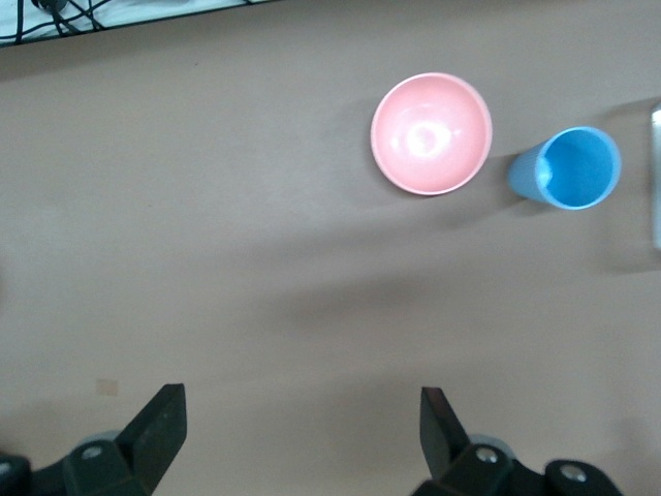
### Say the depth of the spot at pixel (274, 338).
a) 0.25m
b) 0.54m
b

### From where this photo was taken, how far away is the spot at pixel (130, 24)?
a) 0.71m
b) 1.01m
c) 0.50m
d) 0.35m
c

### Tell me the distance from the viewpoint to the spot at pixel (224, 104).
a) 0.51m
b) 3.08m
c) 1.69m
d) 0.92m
a

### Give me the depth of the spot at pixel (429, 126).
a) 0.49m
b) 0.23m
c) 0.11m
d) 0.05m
a

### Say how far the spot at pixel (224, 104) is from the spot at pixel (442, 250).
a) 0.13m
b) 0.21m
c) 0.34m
c

